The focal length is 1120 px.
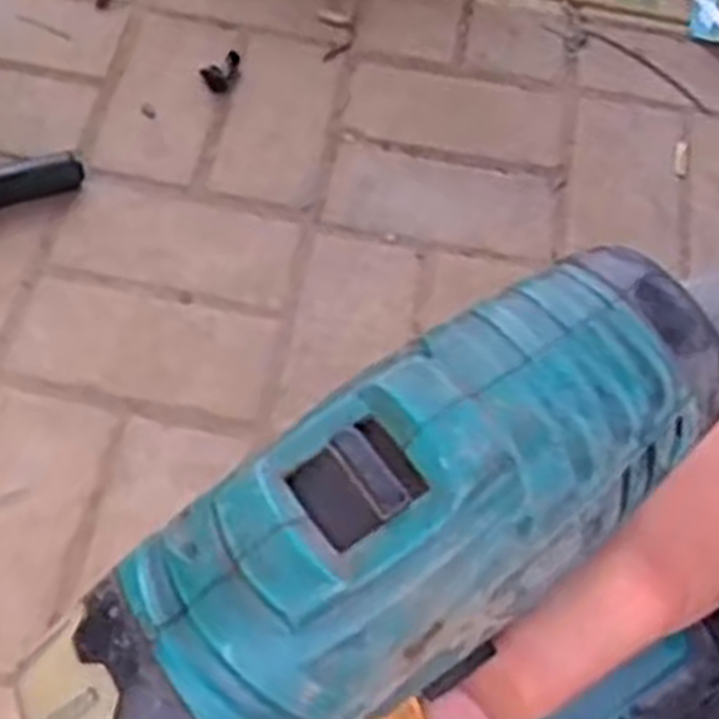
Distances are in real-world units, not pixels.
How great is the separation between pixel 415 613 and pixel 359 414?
0.119 ft

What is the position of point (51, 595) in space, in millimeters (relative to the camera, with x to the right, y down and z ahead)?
(-201, 153, 726)

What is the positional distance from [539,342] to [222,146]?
2.470 feet

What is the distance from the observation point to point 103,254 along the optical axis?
2.821 ft

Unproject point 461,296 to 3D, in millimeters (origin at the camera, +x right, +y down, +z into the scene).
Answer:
(78, -50, 878)

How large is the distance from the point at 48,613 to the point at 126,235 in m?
0.303

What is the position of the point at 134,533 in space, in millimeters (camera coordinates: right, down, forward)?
(-152, 117, 751)

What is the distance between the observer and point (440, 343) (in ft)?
0.695

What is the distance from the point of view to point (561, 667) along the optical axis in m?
0.237

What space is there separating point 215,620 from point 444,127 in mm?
804

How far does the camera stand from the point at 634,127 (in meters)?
0.979

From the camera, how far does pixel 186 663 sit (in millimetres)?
193

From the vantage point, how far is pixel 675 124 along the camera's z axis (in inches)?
38.71

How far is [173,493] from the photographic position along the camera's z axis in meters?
0.766

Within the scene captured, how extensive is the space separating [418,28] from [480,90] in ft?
0.280

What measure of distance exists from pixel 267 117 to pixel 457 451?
78.3 centimetres

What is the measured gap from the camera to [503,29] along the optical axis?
1.014m

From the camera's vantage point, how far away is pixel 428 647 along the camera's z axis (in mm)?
201
